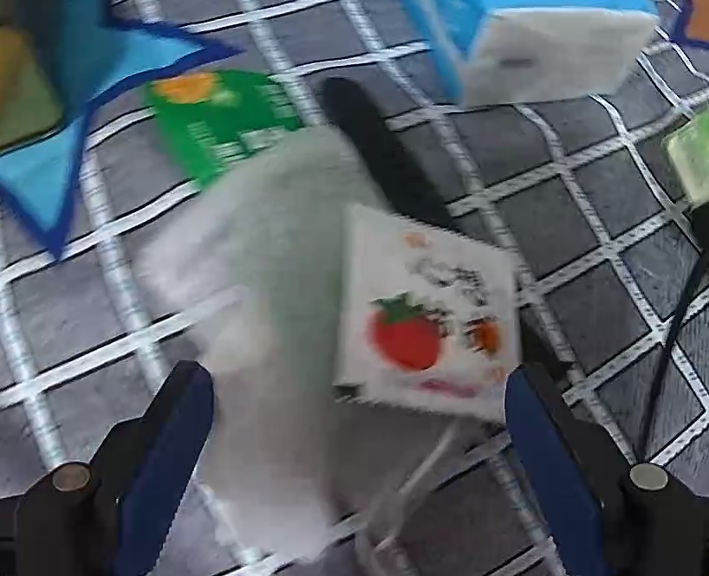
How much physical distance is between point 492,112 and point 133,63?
0.148 metres

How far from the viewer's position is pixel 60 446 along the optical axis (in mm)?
141

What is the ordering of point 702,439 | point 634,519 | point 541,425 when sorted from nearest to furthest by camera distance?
point 634,519
point 541,425
point 702,439

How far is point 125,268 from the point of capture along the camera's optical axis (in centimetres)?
16.0

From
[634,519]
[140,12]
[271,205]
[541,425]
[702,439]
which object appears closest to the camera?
[634,519]

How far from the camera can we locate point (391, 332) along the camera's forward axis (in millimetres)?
144

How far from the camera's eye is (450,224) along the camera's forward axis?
0.184 meters

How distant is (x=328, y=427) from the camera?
135 mm

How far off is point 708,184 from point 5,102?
0.250 metres

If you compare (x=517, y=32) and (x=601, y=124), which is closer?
(x=517, y=32)

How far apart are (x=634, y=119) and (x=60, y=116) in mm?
247

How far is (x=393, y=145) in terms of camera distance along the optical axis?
7.38 inches

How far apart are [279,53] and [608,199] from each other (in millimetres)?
149

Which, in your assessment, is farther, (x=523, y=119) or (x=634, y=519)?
(x=523, y=119)

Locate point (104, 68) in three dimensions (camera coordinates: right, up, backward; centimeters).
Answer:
(-10.2, 8.7, -18.6)

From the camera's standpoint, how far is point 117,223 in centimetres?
16.4

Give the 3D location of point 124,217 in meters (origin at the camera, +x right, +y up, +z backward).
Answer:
(-0.077, 0.022, -0.165)

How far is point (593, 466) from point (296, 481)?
78mm

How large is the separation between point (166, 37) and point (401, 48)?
101 millimetres

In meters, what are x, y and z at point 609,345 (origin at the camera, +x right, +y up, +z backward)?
(0.094, -0.023, -0.181)

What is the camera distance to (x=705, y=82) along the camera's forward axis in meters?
0.222

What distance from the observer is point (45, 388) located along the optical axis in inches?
5.73

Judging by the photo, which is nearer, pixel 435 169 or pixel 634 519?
pixel 634 519
